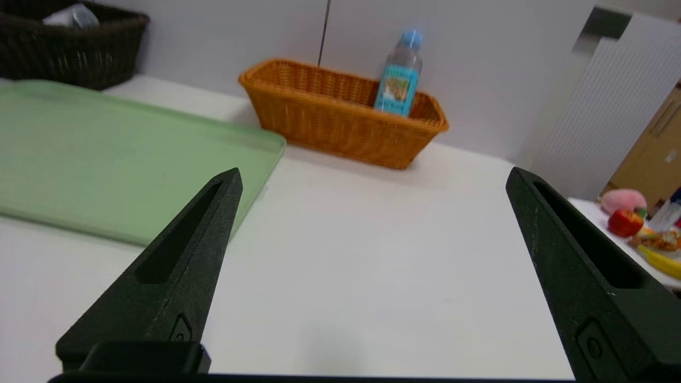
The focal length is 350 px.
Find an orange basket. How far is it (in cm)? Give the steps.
Pixel: (313, 101)
Edge pixels: (245, 90), (433, 137)
Span in the image = √((433 - 245)² + (137 - 90)²) = 194 px
True span ≈ 25.3 cm
Depth = focal length × true span / span in the image = 350 × 25.3 / 194 = 45.6 cm
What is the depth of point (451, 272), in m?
0.334
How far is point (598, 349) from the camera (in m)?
0.078
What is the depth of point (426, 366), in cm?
23.7
